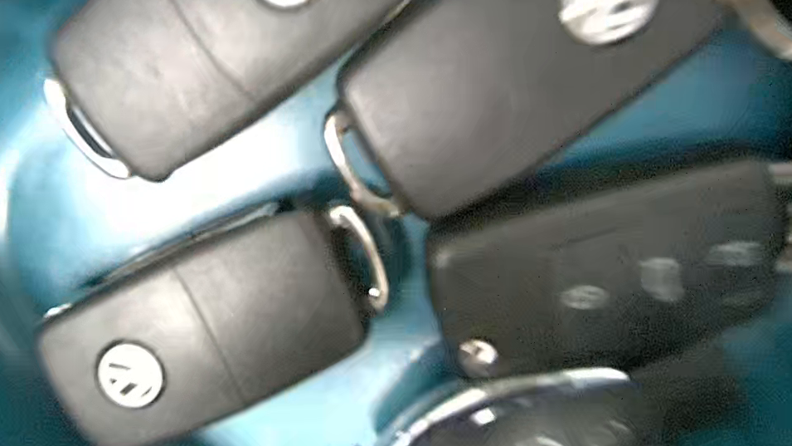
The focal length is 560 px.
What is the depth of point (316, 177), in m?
0.104
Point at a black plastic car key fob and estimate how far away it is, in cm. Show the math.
Pixel: (605, 276)
Endpoints: (606, 186), (650, 359)
Size in pixels = √((650 − 606)² + (359 − 186)²) = 179 px
Real size ≈ 3.1 cm
Depth = focal length × real size ÷ size in pixels = 560 × 3.1 ÷ 179 = 9.7 cm
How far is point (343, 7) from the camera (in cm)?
8.0
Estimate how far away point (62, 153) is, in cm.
10.2
